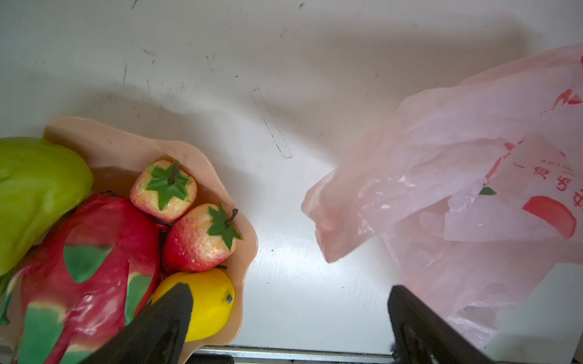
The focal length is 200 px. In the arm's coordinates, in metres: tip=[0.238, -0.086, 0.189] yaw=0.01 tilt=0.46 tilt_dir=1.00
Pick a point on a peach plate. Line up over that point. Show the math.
Peach plate: pixel (248, 249)
Going straight down, the gripper lands at: (254, 209)
Offset right in the picture ~ -0.012 m
Offset up in the picture ~ -0.025 m
Picture right, in the arm's axes = (cos(yaw), sin(yaw)) = (cos(0.01), sin(0.01)) = (1.000, 0.010)
Picture up, in the arm's axes = (-sin(yaw), cos(yaw)) = (-0.010, 1.000)
Move = offset right * picture right + offset up * picture up = -0.012 * (1.000, 0.010) + (-0.025) * (-0.010, 1.000) = (-0.012, -0.025) m
Target = tip + move = (0.238, -0.086) + (-0.012, -0.025) = (0.226, -0.111) m
Length of the move = sqrt((-0.012)**2 + (-0.025)**2) = 0.028 m
Lined up to begin with (within 0.02 m)? 0.028 >= 0.02, so no
